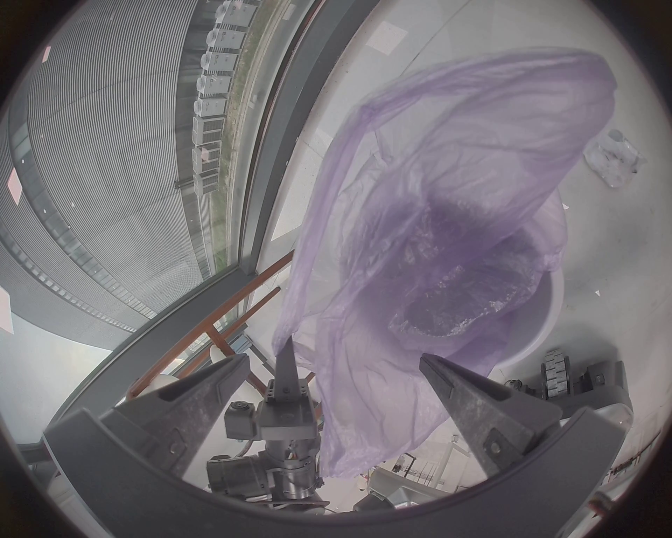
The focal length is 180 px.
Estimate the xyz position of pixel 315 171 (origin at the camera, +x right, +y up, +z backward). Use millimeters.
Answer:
(-51, 249, -428)

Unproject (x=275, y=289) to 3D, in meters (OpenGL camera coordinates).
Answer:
(-0.297, -0.101, -0.867)

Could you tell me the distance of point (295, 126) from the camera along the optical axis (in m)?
0.348

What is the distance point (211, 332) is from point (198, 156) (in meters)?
0.439

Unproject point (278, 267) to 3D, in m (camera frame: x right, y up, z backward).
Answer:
(-0.183, 0.006, -0.562)

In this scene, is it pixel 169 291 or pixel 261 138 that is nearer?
pixel 261 138

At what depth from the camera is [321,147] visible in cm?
37.4

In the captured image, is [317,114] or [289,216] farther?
[289,216]

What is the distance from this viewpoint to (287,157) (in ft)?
1.395

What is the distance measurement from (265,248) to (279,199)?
0.282 metres

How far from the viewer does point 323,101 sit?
1.000 ft

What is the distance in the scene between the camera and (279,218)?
1.948 ft

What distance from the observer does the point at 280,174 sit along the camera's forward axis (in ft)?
1.526

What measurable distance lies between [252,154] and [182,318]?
2.508ft

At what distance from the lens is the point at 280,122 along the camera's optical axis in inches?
13.19

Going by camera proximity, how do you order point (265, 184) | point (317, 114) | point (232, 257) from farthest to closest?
point (232, 257)
point (265, 184)
point (317, 114)

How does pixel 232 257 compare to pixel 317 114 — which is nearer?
pixel 317 114

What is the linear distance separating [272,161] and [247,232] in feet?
1.147

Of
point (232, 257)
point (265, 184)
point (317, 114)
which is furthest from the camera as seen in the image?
point (232, 257)

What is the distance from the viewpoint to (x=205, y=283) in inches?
30.45

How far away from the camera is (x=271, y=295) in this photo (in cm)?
84.8

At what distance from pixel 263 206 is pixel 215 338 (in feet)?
1.368

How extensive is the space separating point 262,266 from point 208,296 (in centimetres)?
31.2
